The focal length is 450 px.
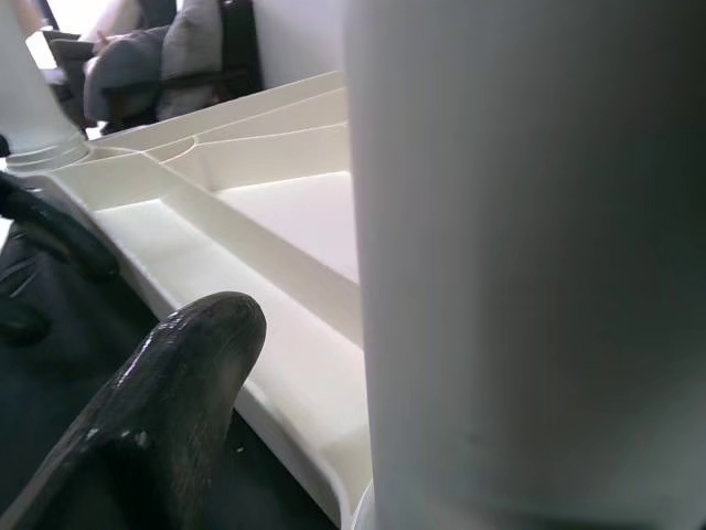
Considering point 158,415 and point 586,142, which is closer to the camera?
point 586,142

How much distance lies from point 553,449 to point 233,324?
0.178ft

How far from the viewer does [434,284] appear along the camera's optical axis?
1.95 inches

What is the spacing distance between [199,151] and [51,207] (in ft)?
0.264

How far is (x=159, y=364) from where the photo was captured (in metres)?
0.064

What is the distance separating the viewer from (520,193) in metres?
0.039

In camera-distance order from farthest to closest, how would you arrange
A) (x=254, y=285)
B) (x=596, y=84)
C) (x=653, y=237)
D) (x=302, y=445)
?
(x=254, y=285) → (x=302, y=445) → (x=653, y=237) → (x=596, y=84)

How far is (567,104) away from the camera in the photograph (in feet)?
0.115

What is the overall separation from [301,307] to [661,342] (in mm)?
147

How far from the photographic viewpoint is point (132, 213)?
25.3cm

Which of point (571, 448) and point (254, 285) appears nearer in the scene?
point (571, 448)

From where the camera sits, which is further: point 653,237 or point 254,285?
point 254,285

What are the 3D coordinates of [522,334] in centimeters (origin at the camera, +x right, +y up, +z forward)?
(1.7, -0.8, 4.5)

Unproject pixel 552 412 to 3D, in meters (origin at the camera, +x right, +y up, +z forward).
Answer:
(0.021, -0.016, 0.047)

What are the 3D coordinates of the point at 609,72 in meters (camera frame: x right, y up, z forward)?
(0.020, 0.014, 0.034)

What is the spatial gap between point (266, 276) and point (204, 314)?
123mm

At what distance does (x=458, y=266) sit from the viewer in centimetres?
4.6

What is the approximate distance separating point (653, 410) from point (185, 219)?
0.774 ft

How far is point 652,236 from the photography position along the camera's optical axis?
56 millimetres

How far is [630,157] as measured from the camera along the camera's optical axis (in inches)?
1.46

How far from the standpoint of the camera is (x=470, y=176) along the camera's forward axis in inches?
1.65

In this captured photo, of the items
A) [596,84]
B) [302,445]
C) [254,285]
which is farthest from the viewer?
[254,285]
